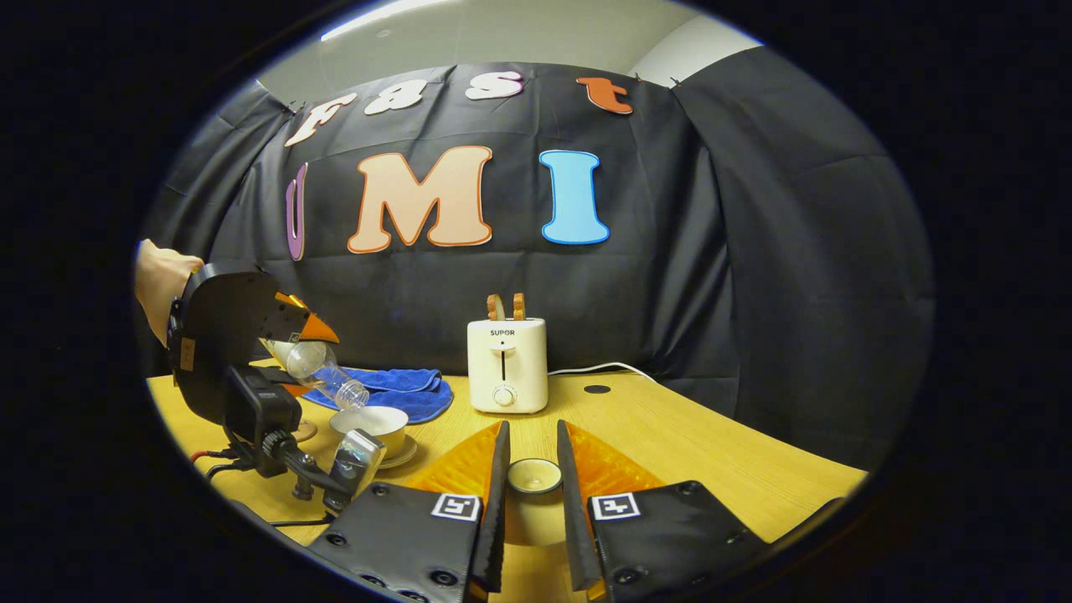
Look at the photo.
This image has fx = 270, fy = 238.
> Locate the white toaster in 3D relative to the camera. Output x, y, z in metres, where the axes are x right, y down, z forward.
[-0.043, 0.058, 0.404]
